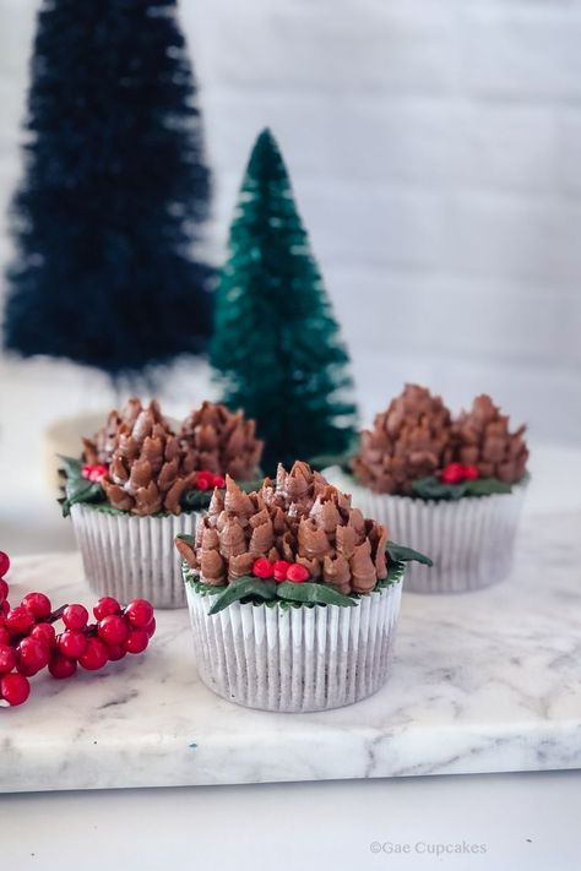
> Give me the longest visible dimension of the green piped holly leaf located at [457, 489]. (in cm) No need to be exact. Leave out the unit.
4
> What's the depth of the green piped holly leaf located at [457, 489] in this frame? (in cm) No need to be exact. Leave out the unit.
68
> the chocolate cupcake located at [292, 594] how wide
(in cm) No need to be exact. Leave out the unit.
8
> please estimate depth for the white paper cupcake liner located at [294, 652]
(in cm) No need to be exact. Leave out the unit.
58
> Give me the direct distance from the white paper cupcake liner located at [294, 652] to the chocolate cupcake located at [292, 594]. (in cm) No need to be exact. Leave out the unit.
2
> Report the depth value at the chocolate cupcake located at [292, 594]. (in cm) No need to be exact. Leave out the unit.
57
